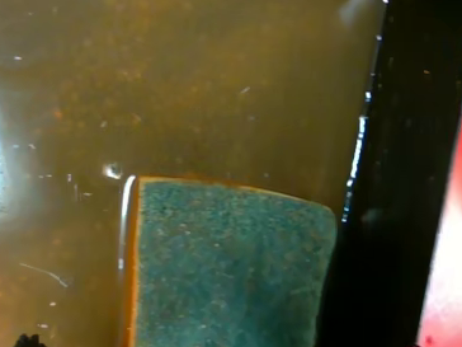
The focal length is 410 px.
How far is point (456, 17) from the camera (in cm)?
11.2
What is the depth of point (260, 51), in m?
0.135
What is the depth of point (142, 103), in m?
0.128
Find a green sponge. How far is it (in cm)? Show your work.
Pixel: (235, 243)
Edges: (130, 310), (314, 334)
Apparent size = sqrt((314 - 130)**2 + (334 - 310)**2) = 186 px
Physical size ~ 5.0 cm
Depth = focal length * physical size / apparent size = 410 * 5.0 / 186 = 11.0 cm
